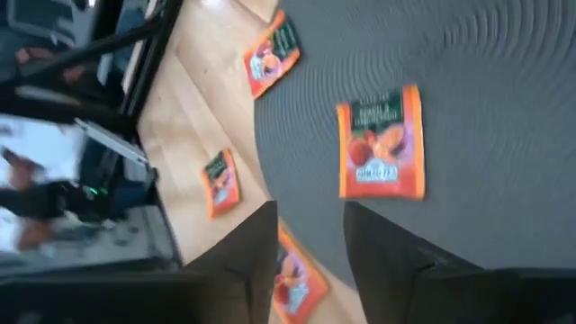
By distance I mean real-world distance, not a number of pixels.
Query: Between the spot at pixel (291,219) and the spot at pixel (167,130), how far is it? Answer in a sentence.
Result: The spot at pixel (291,219) lies at a distance from the spot at pixel (167,130) of about 330 mm.
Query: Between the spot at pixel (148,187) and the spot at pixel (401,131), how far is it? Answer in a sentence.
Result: The spot at pixel (148,187) lies at a distance from the spot at pixel (401,131) of about 463 mm.
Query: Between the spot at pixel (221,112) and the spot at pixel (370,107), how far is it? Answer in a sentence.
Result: The spot at pixel (221,112) lies at a distance from the spot at pixel (370,107) of about 222 mm.
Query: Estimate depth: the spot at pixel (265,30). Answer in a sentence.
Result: The spot at pixel (265,30) sits 333 mm from the camera.
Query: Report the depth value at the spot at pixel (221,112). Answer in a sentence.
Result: The distance between the camera and the spot at pixel (221,112) comes out to 386 mm.
